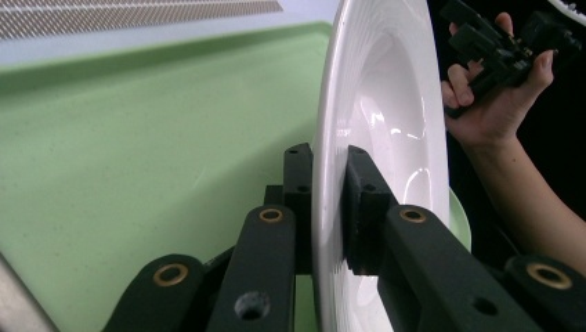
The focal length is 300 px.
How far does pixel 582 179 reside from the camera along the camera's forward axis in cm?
93.0

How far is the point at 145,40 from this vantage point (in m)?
0.159

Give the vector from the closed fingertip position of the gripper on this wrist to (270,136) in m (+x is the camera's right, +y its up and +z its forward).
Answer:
(-0.024, 0.021, 0.076)

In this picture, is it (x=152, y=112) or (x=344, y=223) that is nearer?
(x=344, y=223)

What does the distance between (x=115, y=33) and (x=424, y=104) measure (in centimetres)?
18.1

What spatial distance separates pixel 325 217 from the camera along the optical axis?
77mm

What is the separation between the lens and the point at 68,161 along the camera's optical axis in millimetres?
109

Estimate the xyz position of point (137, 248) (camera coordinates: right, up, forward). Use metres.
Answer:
(-0.058, -0.031, 0.112)

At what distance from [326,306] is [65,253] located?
8.6 centimetres

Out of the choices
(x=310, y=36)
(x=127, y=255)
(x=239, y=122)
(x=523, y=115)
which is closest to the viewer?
(x=127, y=255)

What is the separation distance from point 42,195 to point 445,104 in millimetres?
423

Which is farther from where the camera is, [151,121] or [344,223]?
[151,121]

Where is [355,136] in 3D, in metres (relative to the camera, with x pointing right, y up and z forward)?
(0.034, 0.016, 0.160)

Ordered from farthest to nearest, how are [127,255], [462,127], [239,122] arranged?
[462,127]
[239,122]
[127,255]

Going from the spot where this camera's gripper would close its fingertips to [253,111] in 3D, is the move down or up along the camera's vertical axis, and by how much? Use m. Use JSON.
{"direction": "up", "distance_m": 0.036}

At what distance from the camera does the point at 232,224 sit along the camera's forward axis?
0.144 m

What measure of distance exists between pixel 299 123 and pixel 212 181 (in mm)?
89

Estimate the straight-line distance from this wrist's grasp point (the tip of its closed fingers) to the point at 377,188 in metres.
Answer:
0.034

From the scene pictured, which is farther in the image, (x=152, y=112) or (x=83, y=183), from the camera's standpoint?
(x=152, y=112)

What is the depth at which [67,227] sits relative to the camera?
100 mm

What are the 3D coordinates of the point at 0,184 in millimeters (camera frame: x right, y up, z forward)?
(-92, -6, 94)

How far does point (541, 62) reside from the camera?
32.1cm

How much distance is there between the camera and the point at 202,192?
0.140m

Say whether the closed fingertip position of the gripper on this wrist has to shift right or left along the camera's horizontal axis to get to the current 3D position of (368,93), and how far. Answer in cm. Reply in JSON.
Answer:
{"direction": "right", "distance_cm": 3.4}

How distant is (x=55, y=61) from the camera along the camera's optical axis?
111 millimetres

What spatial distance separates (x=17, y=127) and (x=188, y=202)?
6.4 centimetres

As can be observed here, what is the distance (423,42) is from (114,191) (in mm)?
191
